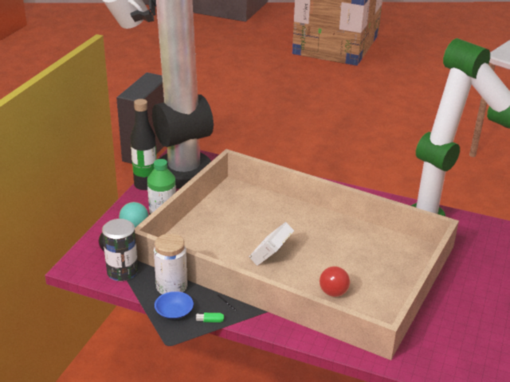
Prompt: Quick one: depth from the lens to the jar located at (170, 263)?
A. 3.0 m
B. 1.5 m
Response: B. 1.5 m

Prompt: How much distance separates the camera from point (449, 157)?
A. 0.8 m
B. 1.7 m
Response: B. 1.7 m

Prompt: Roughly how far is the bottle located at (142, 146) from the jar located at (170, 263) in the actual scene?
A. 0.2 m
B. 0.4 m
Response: B. 0.4 m

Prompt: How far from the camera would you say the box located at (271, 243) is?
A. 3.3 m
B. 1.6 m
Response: B. 1.6 m

